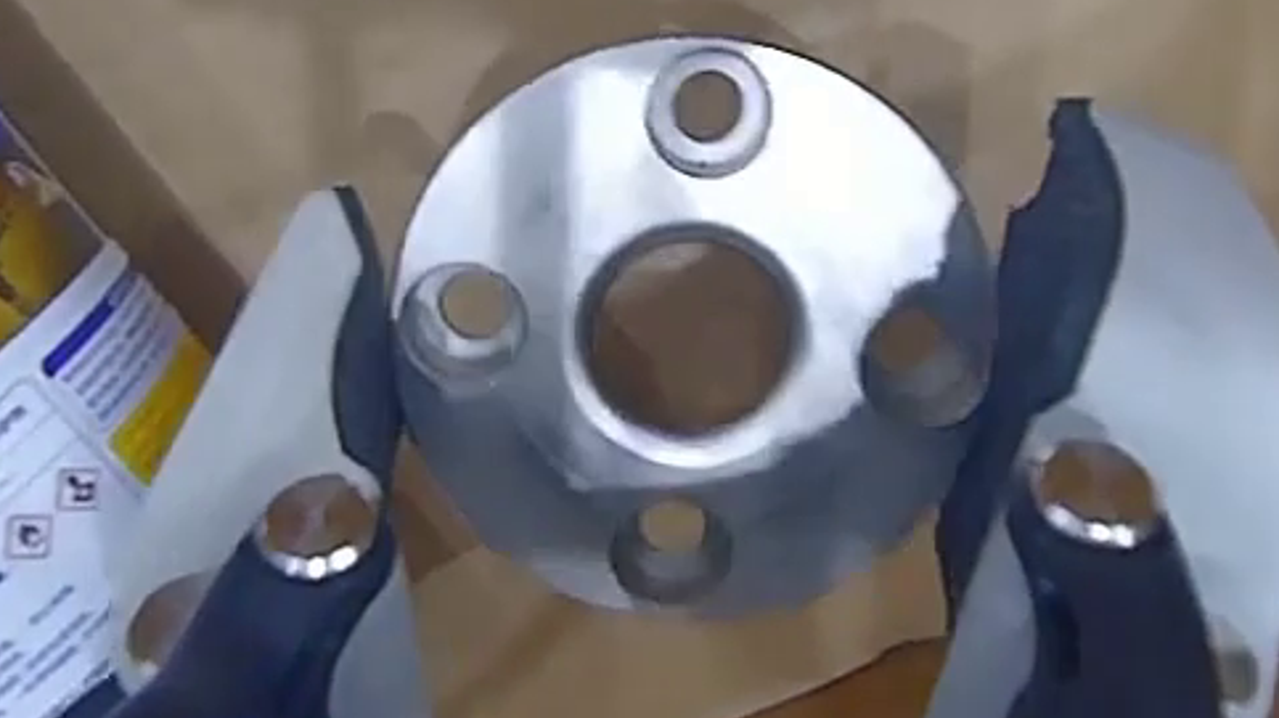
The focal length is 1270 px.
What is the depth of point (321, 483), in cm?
8.9
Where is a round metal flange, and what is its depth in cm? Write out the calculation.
Position in the image: (742, 483)
Edge pixels: (677, 609), (710, 40)
Apparent size = √((710 - 677)² + (609 - 40)²) = 570 px
Physical size ≈ 5.0 cm
Depth = focal length · physical size / apparent size = 1270 · 5.0 / 570 = 11.1 cm
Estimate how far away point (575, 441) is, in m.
0.11
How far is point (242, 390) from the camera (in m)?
0.10
